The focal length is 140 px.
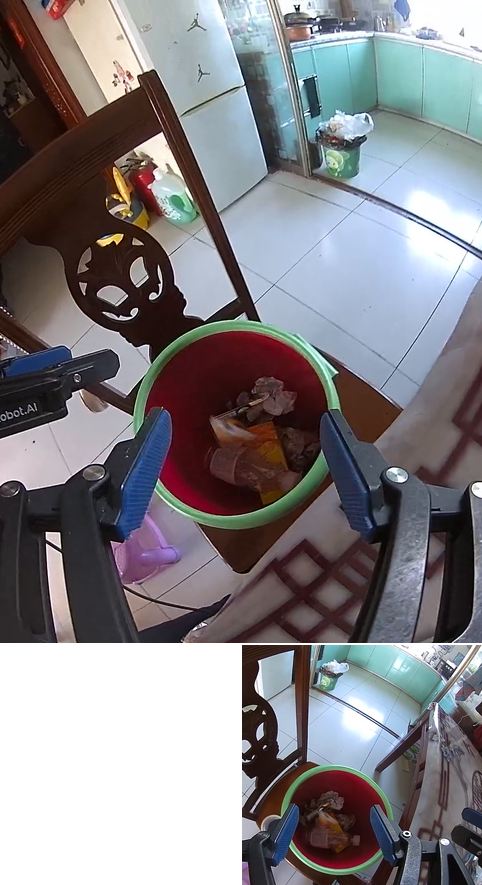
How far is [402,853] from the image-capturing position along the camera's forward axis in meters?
0.066

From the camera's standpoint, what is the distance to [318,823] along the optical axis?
0.368 m

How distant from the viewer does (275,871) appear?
561mm

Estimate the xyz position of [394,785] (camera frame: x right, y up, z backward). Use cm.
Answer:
(28.3, -17.3, -120.4)

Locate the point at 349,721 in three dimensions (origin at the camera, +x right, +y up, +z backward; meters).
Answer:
(-0.110, 0.430, -1.364)

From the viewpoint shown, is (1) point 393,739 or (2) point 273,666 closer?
(2) point 273,666

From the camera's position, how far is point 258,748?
0.920 ft

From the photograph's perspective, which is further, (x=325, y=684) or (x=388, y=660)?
(x=388, y=660)

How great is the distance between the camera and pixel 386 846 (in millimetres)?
77

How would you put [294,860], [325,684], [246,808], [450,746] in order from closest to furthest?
1. [246,808]
2. [294,860]
3. [450,746]
4. [325,684]

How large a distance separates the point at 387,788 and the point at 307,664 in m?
1.055

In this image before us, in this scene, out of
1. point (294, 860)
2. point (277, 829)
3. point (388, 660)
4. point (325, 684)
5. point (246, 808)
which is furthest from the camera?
point (388, 660)

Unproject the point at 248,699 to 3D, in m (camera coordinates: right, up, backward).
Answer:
(-0.211, 0.134, -0.187)

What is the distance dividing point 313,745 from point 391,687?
1.955 meters

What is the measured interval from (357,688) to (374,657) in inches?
38.07

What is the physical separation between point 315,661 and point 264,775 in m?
1.416

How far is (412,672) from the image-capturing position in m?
1.996

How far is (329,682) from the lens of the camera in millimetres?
1407

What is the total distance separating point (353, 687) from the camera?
1744 mm

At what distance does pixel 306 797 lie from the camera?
1.205 feet

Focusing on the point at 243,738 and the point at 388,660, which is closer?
the point at 243,738

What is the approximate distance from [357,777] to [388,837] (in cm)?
26.7

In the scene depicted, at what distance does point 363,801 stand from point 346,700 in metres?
1.430
